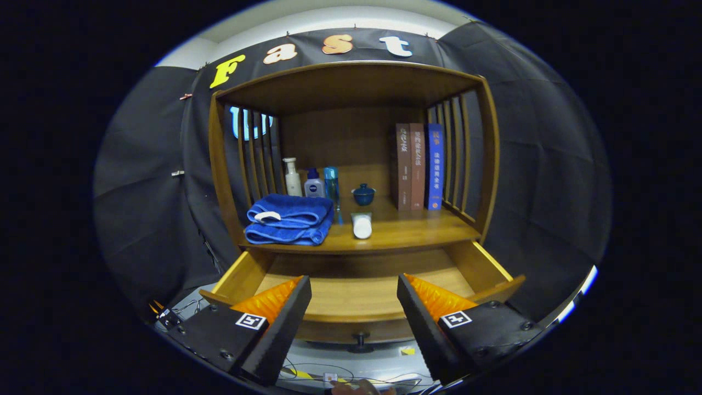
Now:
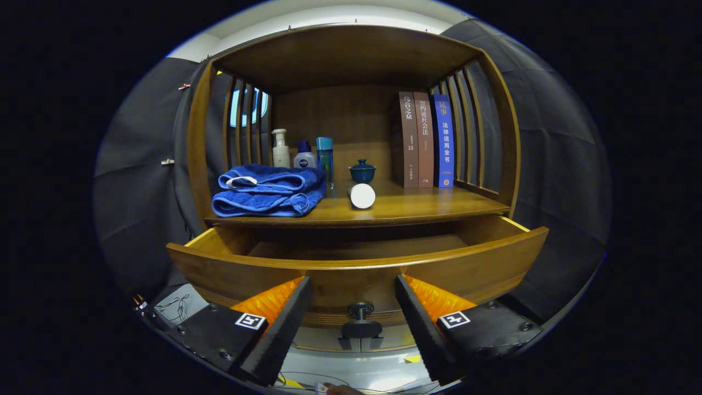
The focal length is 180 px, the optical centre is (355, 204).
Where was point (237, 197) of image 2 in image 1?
[266, 230]
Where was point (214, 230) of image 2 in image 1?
[247, 254]
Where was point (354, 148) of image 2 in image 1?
[356, 169]
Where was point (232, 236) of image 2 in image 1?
[260, 256]
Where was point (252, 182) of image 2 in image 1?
[277, 218]
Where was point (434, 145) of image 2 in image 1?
[425, 173]
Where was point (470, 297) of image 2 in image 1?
hidden
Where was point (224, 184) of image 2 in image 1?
[252, 218]
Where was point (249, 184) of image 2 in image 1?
[275, 220]
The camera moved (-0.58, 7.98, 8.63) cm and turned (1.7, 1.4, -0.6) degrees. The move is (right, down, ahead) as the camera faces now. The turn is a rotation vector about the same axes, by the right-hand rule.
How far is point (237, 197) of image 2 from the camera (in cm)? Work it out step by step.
Same point in image 1: (266, 230)
Lens distortion: too large to triangulate
Depth ≈ 23.4 cm
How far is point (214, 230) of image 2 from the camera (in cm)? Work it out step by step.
Same point in image 1: (247, 254)
Lens distortion: too large to triangulate
Depth ≈ 23.2 cm
